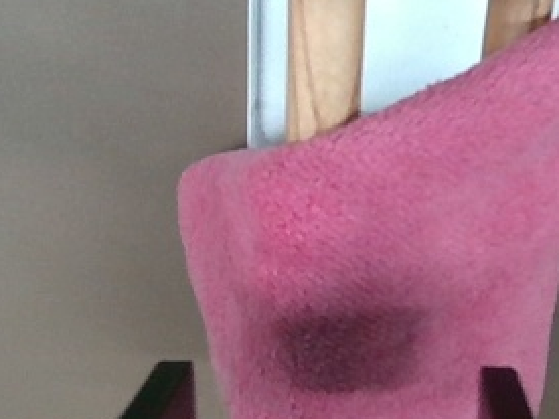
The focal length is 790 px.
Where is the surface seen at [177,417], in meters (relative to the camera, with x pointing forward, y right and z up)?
(0.157, -0.019, -0.039)

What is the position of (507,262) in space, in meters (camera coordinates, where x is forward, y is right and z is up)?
(0.176, 0.052, -0.012)

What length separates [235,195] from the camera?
16.3 centimetres

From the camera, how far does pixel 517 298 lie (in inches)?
7.31

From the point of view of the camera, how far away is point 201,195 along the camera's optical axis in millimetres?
192

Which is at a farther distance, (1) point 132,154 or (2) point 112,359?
(2) point 112,359

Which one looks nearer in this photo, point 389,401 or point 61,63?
point 389,401

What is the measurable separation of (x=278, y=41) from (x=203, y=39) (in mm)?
28

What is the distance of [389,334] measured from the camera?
0.557ft

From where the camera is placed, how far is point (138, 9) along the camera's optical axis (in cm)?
28.6

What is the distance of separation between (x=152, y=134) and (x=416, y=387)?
16.4 cm

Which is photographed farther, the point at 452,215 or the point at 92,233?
the point at 92,233

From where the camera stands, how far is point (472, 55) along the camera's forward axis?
0.890ft

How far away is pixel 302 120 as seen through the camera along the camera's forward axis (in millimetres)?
155

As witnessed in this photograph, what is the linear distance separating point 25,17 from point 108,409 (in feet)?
0.576

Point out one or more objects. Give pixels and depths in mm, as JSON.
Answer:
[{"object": "cloth", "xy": [418, 306], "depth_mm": 169}]

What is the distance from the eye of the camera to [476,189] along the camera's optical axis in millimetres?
161

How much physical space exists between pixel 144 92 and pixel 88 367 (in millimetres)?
130
